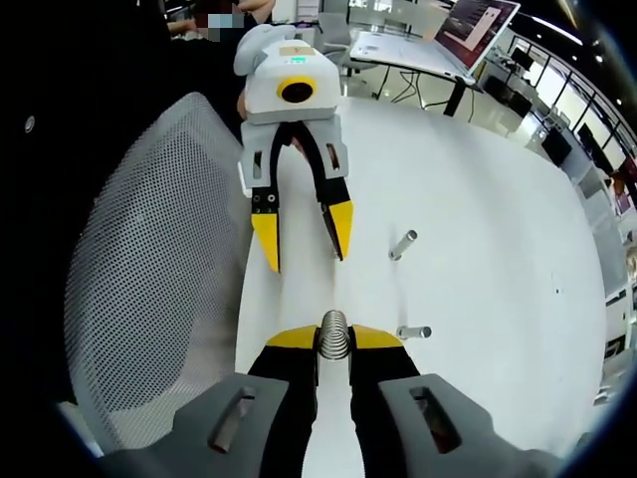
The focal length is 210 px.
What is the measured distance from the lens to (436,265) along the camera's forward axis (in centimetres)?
25.2

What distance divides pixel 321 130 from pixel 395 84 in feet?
9.020

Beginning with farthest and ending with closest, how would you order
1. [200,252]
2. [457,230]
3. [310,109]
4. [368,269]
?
[457,230] > [368,269] > [200,252] > [310,109]

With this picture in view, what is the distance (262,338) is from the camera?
20.7cm

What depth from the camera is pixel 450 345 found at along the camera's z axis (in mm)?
203

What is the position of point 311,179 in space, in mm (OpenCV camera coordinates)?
(-23, -84, 309)

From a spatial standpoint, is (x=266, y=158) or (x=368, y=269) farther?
(x=368, y=269)

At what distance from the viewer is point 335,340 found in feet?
0.331

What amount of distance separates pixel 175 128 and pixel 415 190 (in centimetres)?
33.9

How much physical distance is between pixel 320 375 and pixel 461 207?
12.71 inches

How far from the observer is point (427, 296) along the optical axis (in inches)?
9.17

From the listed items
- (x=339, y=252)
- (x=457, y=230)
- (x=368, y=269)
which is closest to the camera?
(x=339, y=252)

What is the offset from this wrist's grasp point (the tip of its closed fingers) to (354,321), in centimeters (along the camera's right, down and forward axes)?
(2.8, 3.4, 9.4)

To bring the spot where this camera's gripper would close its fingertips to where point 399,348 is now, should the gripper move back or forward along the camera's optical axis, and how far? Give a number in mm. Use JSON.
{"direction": "back", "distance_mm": 47}

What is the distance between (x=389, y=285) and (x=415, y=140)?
0.303m

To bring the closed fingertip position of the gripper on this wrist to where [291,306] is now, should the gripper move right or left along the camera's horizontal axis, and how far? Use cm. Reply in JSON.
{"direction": "left", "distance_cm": 4.4}

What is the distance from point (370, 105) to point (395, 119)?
0.252ft

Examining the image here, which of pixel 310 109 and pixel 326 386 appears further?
pixel 326 386

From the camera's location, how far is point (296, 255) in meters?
0.253

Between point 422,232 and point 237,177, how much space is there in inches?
10.52

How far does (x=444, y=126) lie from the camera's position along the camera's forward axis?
1.353ft

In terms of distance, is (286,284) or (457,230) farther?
(457,230)

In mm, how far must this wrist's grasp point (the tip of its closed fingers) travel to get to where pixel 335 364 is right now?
106

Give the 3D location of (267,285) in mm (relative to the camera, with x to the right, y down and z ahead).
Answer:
(-69, 58, 235)

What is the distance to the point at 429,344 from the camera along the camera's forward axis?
0.675ft

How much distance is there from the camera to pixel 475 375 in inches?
7.07

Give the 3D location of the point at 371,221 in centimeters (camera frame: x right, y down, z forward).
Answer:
(6.1, -1.9, 27.9)
